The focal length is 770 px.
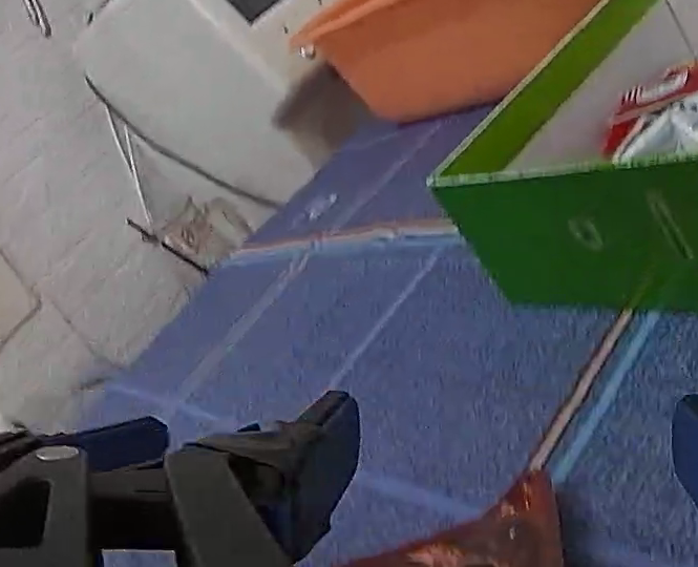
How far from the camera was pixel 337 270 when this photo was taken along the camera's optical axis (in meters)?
0.51

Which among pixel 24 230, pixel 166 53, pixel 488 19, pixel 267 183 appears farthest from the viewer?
pixel 24 230

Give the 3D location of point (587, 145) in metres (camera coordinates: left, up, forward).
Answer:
(-0.116, 0.068, 0.368)

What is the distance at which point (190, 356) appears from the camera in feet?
1.86

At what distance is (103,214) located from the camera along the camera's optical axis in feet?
3.98

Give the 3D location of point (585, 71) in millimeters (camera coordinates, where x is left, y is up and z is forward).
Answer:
(-116, 105, 366)

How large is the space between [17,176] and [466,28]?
86.6 cm

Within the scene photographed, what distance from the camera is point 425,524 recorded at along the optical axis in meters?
0.27

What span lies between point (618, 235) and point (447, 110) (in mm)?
385

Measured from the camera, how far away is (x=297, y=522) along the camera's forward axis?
103mm

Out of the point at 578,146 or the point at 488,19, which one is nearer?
the point at 578,146

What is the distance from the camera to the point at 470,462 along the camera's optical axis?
284mm

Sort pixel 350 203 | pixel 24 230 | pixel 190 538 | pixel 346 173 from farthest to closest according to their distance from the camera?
pixel 24 230 → pixel 346 173 → pixel 350 203 → pixel 190 538

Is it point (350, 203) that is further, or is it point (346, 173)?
point (346, 173)

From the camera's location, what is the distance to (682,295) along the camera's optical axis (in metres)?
0.26

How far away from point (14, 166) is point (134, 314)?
11.97 inches

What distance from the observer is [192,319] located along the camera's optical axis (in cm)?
62.5

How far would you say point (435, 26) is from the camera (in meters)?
0.53

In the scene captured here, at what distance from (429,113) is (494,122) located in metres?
0.31

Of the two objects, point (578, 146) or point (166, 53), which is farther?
point (166, 53)

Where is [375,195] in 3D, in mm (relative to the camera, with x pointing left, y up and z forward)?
(-19, 65, 579)

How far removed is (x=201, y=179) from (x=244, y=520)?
1.03 metres

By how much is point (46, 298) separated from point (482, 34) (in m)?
0.89
